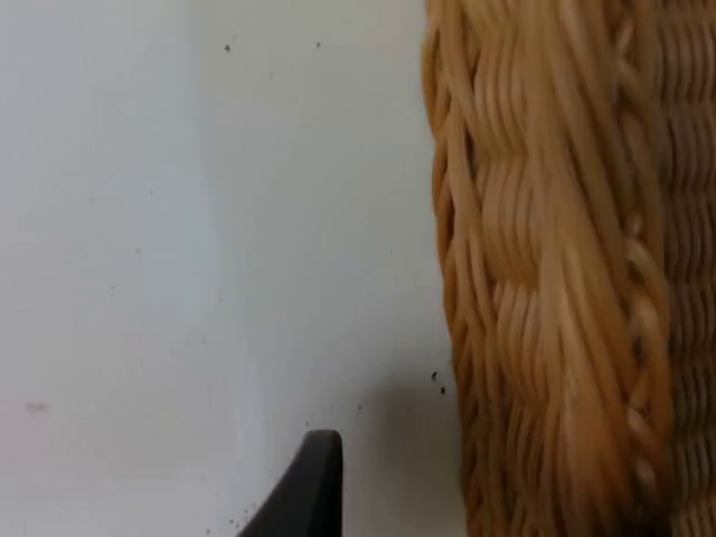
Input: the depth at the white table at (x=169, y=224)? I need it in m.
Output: 0.126 m
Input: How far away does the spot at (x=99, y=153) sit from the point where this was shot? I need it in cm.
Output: 11.9 cm
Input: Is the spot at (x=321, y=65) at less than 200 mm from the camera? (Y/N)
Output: Y
